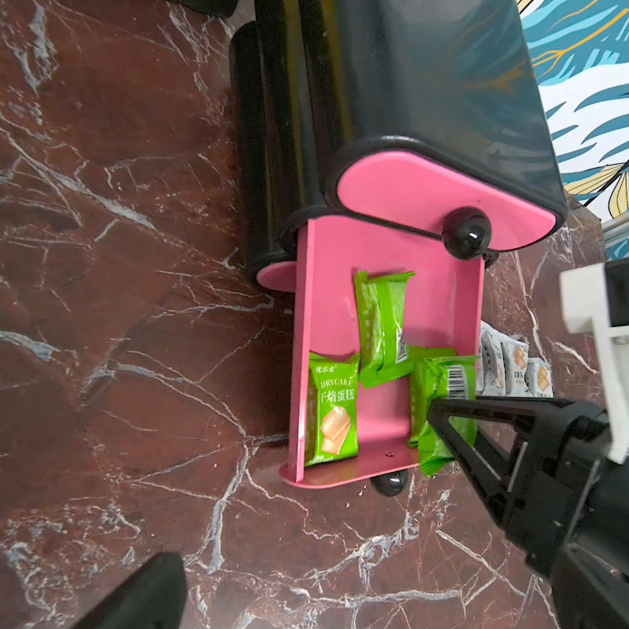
> Could you estimate how far the green packet at (440, 383) is from the fingertips of the gripper (mm)? Number only.
217
